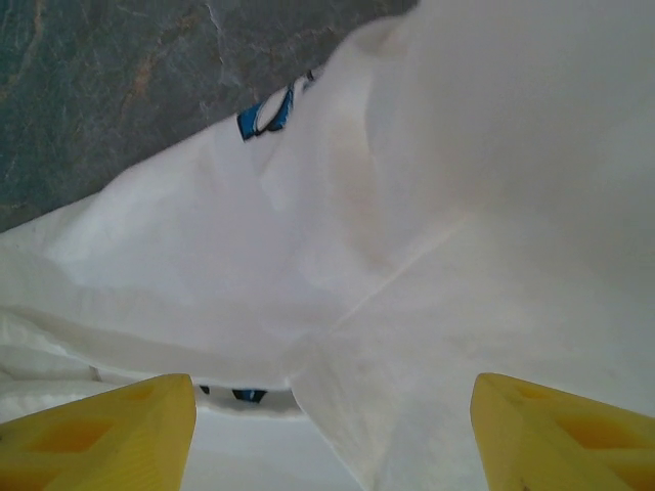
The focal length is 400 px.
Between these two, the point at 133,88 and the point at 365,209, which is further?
the point at 133,88

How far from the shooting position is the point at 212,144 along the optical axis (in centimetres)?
20.7

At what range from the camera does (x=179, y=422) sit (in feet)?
0.281

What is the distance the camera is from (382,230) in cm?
17.0

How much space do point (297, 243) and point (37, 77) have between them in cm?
23.9

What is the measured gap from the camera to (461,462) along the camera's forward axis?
0.548 ft

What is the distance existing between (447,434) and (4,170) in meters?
0.373

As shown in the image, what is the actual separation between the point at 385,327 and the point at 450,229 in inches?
2.05

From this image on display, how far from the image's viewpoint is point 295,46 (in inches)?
7.01

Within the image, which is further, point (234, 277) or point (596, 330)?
point (234, 277)

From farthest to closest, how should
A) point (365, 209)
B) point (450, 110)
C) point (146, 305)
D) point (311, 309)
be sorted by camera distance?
point (146, 305) → point (311, 309) → point (365, 209) → point (450, 110)

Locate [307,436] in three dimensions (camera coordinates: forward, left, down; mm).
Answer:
(205, 12, 100)

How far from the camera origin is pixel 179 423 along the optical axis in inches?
3.38

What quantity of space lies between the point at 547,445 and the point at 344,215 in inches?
4.95

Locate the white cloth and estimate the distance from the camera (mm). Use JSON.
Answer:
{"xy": [461, 205], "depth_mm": 153}

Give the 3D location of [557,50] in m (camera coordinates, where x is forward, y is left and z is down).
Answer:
(0.132, -0.075, -0.064)

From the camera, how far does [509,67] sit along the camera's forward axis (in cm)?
13.9

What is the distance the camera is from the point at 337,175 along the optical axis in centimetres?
17.4
